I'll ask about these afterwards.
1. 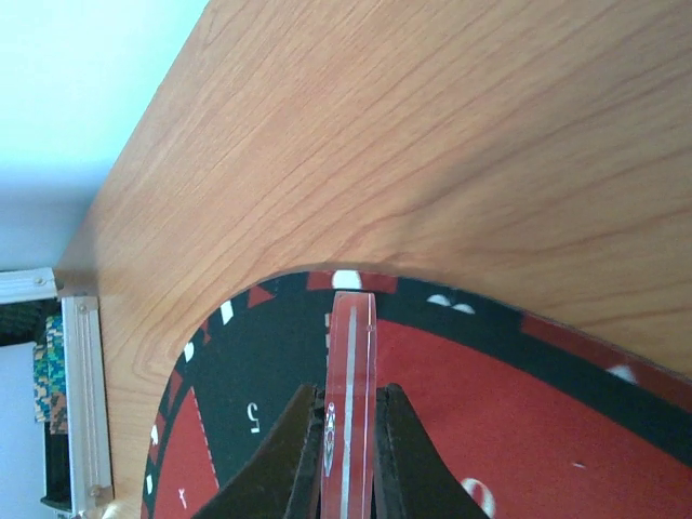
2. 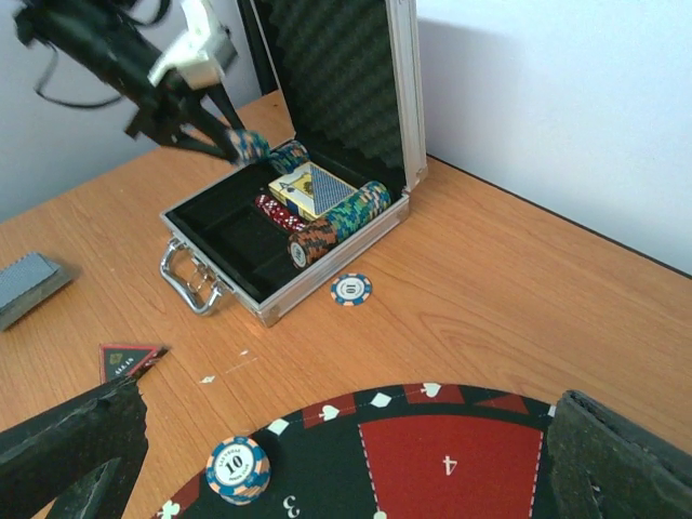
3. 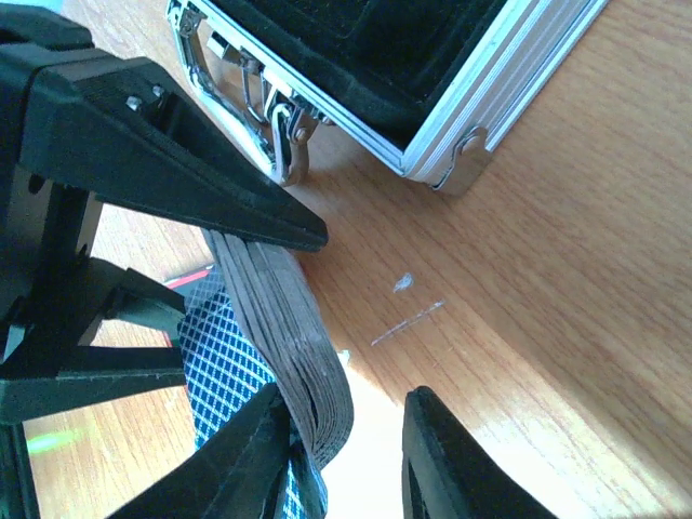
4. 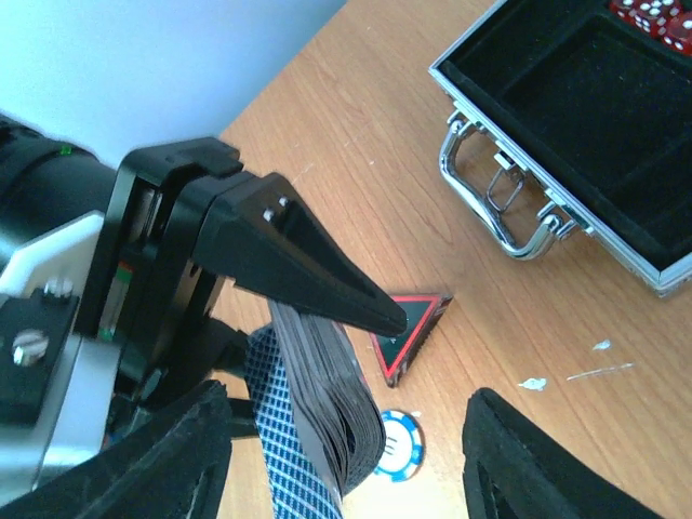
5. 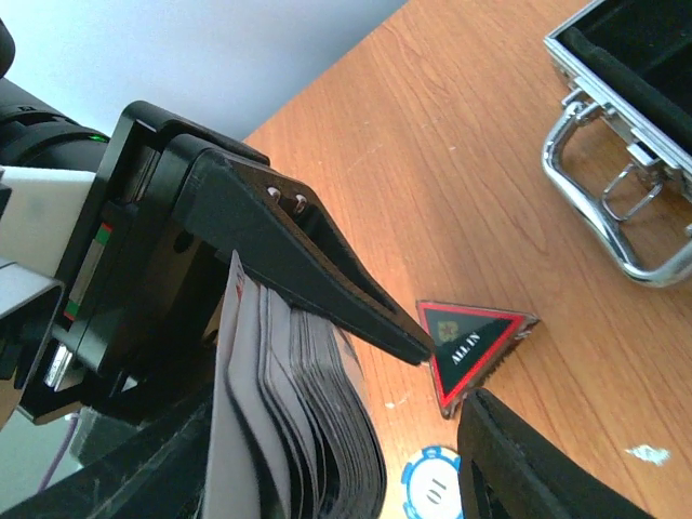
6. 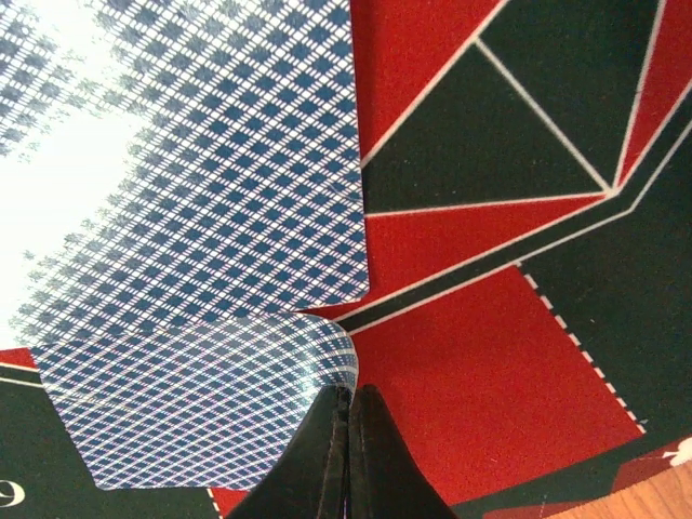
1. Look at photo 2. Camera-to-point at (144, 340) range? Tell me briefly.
Approximately 409 mm.
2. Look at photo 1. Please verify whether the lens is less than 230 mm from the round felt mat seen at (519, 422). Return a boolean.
True
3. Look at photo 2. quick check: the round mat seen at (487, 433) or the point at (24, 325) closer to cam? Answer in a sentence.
The round mat seen at (487, 433) is in front.
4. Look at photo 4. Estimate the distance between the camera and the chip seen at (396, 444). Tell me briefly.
251 mm or so.
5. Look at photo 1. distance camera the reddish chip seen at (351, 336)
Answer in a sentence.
I'd say 92 mm.
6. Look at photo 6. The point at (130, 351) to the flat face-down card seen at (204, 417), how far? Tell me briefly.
Approximately 26 mm.
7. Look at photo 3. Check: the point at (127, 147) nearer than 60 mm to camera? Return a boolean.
False
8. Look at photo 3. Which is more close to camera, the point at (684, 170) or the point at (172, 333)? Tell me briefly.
Closer: the point at (684, 170)
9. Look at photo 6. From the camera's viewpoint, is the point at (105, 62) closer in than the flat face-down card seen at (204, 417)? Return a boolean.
True
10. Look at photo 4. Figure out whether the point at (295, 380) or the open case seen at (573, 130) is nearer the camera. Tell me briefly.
Going with the point at (295, 380).
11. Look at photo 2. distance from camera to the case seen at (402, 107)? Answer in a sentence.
I'd estimate 381 mm.
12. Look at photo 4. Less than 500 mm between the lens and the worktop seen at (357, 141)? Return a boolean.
True
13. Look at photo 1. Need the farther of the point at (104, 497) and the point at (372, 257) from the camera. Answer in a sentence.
The point at (104, 497) lies farther out.
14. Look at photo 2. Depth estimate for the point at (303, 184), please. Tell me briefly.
About 502 mm.
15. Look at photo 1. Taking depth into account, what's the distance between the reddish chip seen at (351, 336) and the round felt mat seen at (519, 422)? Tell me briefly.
approx 46 mm
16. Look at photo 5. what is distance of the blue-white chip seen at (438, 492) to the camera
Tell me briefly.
Looks like 201 mm.
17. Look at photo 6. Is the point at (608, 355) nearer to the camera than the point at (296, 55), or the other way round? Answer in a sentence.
It looks like the point at (296, 55) is nearer.
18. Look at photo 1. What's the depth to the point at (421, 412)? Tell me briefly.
About 122 mm from the camera.
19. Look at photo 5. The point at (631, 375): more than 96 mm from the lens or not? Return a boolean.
True
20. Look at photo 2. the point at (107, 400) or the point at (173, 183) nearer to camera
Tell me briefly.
Going with the point at (107, 400).
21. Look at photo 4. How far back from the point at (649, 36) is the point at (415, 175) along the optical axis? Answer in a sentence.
Depth difference is 86 mm.
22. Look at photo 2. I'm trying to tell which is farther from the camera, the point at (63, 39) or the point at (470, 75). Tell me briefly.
The point at (470, 75), by depth.
